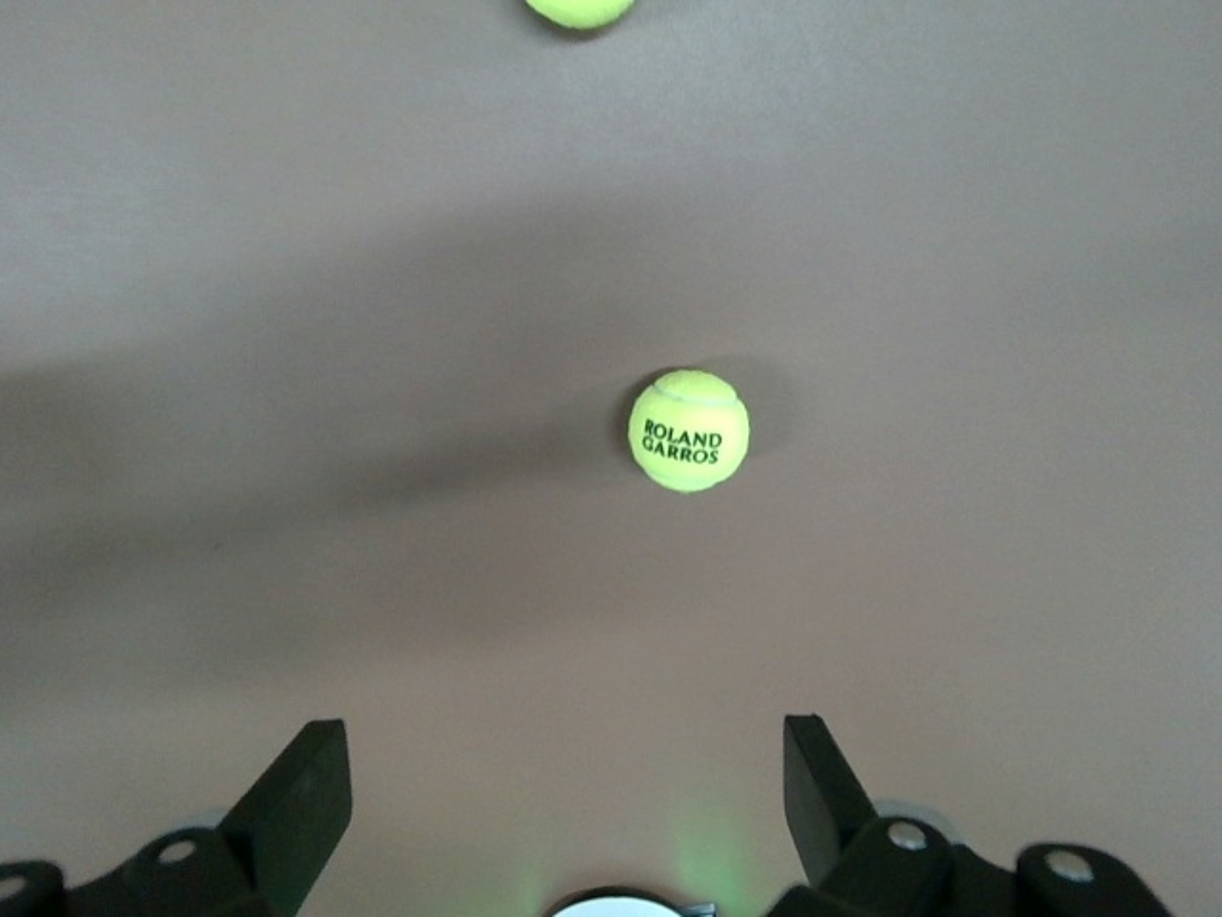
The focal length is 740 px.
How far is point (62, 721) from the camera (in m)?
0.544
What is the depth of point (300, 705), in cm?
54.0
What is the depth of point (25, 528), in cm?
47.7
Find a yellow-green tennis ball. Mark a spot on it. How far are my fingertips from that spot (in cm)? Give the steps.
Where the fingertips would meet: at (567, 730), depth ≈ 16.4 cm
Yellow-green tennis ball: at (690, 428), depth ≈ 39.5 cm
Forward = object depth - fingertip depth = 39.5 - 16.4 = 23.1 cm
Right of the fingertips ≈ 5.1 cm
Down from the fingertips ≈ -7.7 cm
Total distance = √(forward² + right² + down²) = √(23.1² + 5.1² + (-7.7)²) = 24.9 cm
